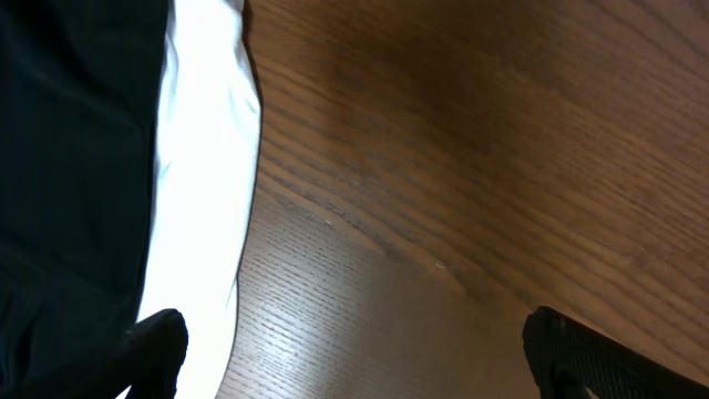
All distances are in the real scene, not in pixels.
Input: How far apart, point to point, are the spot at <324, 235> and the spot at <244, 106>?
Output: 95 millimetres
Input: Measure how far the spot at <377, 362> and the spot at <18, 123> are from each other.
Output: 266 millimetres
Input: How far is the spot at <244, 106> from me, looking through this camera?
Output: 219 millimetres
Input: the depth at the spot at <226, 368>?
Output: 246 millimetres
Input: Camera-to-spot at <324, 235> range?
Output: 237 millimetres
